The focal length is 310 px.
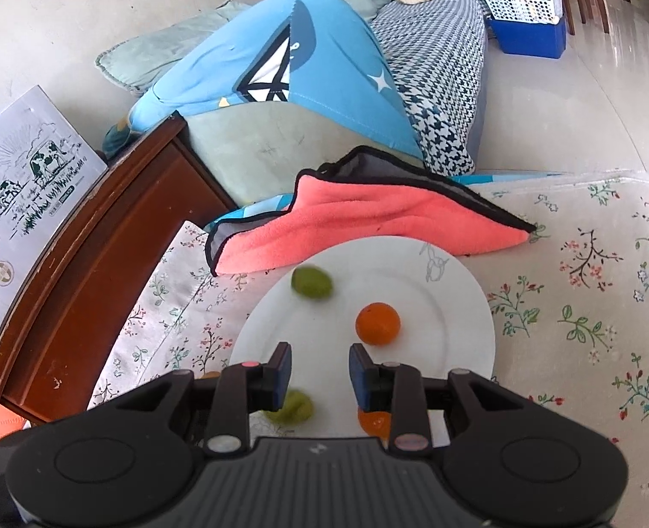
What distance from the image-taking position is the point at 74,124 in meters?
0.53

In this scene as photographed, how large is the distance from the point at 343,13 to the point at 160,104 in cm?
30.6

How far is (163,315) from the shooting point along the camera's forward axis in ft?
1.19

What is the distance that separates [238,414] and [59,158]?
468 millimetres

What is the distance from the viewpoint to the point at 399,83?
35.5 centimetres

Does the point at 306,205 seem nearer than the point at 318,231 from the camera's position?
No

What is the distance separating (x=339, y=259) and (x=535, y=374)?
0.598ft

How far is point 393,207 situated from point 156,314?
1.013 ft

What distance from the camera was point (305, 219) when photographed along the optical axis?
308 mm

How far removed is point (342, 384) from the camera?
0.21m

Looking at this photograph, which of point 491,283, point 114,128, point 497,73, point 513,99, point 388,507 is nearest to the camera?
point 388,507

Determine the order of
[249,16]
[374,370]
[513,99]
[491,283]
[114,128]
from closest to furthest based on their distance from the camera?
[374,370]
[491,283]
[249,16]
[114,128]
[513,99]

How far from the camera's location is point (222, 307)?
33.1cm

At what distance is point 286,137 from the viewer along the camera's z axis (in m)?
0.36

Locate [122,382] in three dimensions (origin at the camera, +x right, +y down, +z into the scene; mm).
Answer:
(-254, 147, 321)

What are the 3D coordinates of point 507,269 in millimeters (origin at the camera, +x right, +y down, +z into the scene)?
(134, 3, 207)

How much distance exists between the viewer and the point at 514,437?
5.1 centimetres

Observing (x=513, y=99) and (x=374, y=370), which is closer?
(x=374, y=370)

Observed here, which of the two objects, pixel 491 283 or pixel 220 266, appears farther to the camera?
pixel 220 266

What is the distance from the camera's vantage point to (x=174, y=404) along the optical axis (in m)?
0.07

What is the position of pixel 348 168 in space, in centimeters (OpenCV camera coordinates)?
(2.4, -9.5, 30.5)

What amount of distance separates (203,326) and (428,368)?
0.24 m

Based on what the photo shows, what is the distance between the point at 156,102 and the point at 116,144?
19.3 centimetres
